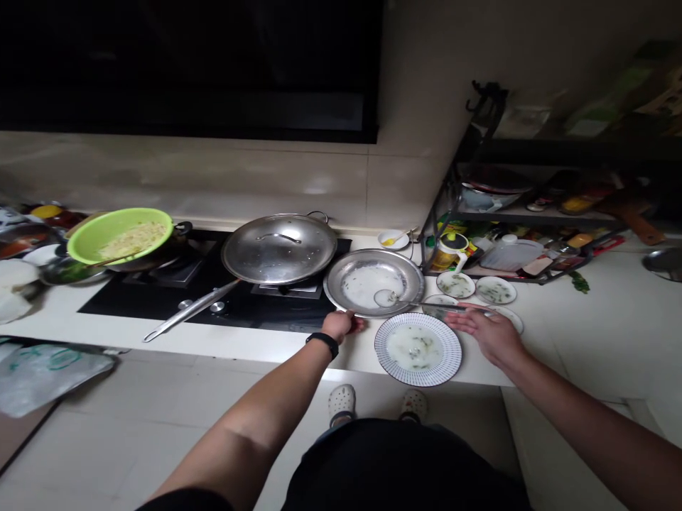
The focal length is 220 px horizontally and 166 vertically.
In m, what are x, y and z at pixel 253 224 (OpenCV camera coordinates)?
(-0.263, -0.122, 0.692)

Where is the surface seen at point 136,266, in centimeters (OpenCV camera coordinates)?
(-62.5, 4.6, 73.8)

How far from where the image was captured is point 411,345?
54.1 cm

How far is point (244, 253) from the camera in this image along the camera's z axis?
0.64 meters

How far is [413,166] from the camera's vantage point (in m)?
0.92

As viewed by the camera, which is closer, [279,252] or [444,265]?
[279,252]

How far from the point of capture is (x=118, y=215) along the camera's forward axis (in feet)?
2.30

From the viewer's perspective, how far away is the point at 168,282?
790 mm

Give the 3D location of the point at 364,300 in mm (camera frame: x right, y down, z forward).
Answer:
(74, 186, 675)

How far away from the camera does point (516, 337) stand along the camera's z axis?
326mm

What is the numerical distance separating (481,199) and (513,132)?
163 millimetres

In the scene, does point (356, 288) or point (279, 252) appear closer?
point (279, 252)

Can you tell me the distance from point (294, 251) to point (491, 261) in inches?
24.64

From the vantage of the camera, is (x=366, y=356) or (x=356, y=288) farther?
(x=356, y=288)

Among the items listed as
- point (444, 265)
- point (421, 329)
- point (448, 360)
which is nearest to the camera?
point (448, 360)

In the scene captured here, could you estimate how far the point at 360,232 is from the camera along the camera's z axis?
851mm

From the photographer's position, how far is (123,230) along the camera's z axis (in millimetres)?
771

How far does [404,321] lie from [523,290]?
0.44 meters

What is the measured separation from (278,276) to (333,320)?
0.661 feet

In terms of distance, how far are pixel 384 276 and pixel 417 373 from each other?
14.00 inches

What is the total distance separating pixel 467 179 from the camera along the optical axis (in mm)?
434

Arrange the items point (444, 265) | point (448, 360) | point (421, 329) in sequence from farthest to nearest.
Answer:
1. point (444, 265)
2. point (421, 329)
3. point (448, 360)

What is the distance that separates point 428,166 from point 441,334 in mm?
838
